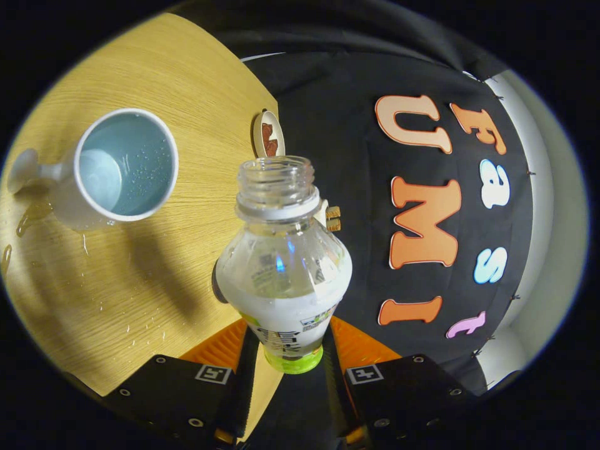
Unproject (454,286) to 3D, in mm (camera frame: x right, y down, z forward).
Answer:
(636, 276, 622)

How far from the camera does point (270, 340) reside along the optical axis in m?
0.092

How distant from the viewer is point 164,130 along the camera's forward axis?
0.365 feet

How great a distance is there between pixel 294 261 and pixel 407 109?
0.877 meters

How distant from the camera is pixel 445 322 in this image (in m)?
0.640

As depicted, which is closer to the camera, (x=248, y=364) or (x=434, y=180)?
(x=248, y=364)

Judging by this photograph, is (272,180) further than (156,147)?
No

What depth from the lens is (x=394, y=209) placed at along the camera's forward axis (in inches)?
25.51

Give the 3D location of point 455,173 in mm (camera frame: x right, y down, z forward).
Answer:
(592, -231, 587)

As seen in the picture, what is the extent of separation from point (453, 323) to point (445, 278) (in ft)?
1.033

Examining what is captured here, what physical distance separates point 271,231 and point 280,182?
21mm

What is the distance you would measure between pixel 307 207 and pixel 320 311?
0.047 meters

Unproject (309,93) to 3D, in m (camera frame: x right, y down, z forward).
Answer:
(0.047, -0.630, 0.685)

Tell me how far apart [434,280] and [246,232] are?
0.807m

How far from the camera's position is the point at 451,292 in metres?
0.625

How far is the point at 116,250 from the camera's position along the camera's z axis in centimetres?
12.9

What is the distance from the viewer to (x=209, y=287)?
0.261 meters

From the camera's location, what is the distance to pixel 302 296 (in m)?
0.071

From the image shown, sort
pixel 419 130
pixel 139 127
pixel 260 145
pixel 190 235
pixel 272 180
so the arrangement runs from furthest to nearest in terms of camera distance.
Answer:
pixel 419 130 > pixel 260 145 > pixel 190 235 > pixel 139 127 > pixel 272 180

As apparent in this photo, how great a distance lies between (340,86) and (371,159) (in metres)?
0.408

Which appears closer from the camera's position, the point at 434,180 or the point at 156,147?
the point at 156,147

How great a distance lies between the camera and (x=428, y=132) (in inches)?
23.49

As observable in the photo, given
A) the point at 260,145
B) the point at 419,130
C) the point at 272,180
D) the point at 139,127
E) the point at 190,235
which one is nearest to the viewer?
the point at 272,180
